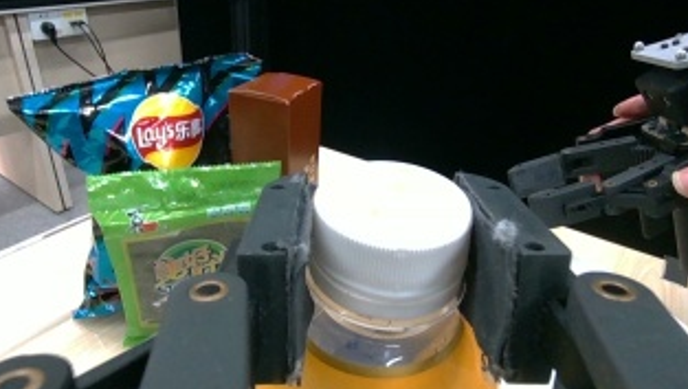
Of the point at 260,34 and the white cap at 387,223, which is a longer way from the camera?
the point at 260,34

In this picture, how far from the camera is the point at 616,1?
37.4 inches

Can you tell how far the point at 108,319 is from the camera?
15.7 inches

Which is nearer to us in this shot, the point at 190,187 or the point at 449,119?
the point at 190,187

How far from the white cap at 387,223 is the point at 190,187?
9.5 inches

